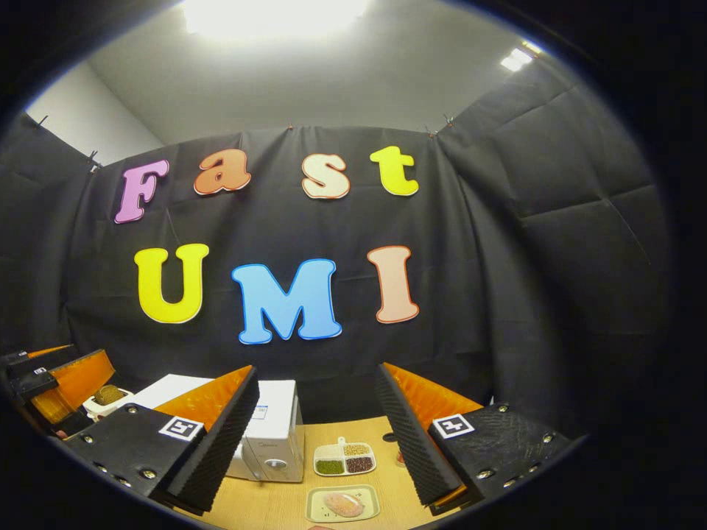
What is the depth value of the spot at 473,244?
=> I'd estimate 80.6 cm.
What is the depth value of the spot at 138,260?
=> I'd estimate 58.3 cm.
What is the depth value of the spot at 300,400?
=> I'd estimate 66.4 cm.
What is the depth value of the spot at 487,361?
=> I'd estimate 71.4 cm.
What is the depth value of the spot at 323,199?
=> I'd estimate 81.5 cm.
